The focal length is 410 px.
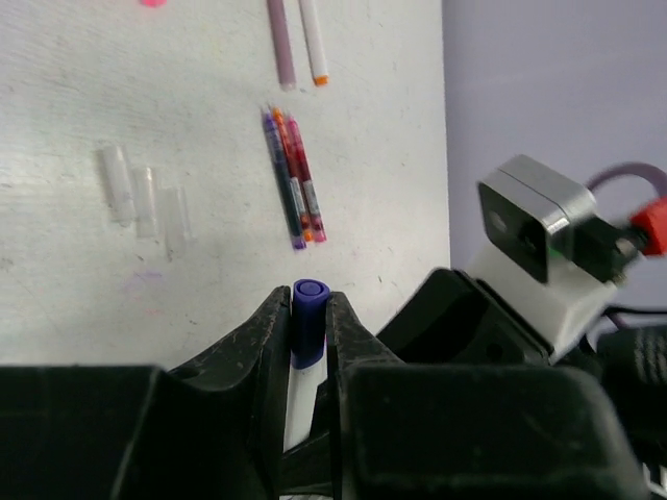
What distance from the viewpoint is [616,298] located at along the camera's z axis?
62.8 cm

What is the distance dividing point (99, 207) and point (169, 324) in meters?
0.081

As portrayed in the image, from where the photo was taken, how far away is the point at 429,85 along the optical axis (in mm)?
645

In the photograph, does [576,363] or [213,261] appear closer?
[576,363]

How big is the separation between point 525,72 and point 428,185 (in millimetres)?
261

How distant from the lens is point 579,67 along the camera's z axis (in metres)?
0.629

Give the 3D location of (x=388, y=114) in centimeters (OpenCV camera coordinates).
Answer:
(7.9, -17.7, 51.5)

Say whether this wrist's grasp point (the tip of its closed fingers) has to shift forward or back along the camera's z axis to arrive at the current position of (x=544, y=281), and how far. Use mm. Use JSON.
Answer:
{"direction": "forward", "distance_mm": 25}

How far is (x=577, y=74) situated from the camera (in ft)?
2.069

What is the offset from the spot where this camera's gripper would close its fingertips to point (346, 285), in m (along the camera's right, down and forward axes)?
(0.027, 0.017, 0.281)

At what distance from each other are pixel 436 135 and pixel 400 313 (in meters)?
0.531

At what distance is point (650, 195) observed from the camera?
595mm

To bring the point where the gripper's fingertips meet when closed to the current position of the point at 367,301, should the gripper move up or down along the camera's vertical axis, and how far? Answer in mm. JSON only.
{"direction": "down", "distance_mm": 38}

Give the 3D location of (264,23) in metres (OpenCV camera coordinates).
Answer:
(-0.049, -0.185, 0.326)

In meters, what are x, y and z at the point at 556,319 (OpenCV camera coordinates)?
(0.097, 0.027, 0.171)

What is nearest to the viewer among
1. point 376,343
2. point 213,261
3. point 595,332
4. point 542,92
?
point 376,343

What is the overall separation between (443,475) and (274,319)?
0.086m

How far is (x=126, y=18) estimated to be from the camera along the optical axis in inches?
9.11

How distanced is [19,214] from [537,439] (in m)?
0.227

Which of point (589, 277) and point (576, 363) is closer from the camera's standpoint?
point (589, 277)

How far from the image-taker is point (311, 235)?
0.370 m

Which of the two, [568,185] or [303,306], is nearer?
[303,306]

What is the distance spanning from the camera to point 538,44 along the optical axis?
65.7 centimetres

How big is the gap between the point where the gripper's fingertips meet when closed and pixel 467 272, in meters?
0.096

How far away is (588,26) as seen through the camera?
0.619m

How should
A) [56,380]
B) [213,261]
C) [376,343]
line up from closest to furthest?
[56,380] → [376,343] → [213,261]
